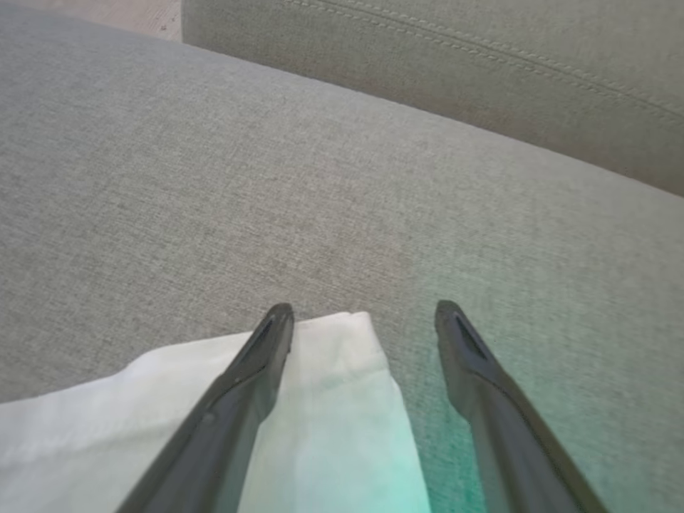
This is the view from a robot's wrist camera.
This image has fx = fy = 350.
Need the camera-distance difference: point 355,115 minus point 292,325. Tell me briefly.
Roughly 6.3 centimetres farther from the camera.
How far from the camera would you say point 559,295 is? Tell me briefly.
12.2 centimetres, roughly.
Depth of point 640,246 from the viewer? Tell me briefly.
Looks like 13.8 centimetres.
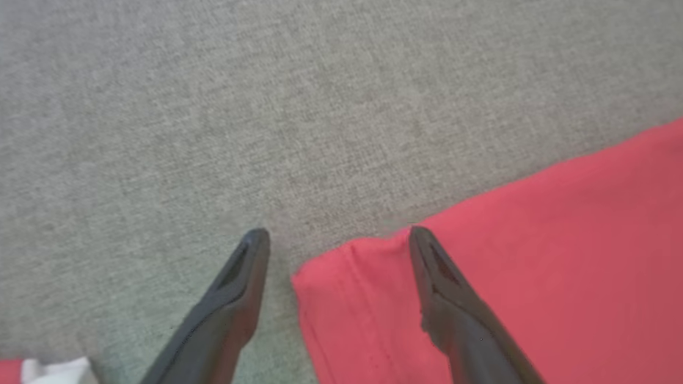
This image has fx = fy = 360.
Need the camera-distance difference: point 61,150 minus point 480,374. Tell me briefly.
Roughly 4.2 centimetres farther from the camera.
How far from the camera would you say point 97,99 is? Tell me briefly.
11.1 centimetres, roughly.
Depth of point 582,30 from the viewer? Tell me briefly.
Looks like 14.5 centimetres.
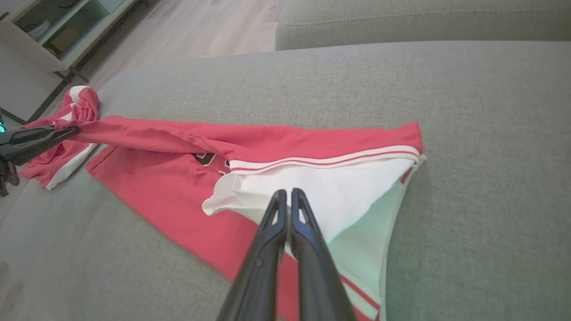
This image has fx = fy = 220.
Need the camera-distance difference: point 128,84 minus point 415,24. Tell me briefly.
Roughly 11.9 centimetres farther from the camera.
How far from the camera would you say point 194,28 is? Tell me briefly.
139.3 centimetres, roughly.
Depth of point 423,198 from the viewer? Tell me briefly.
Looks like 17.9 centimetres.
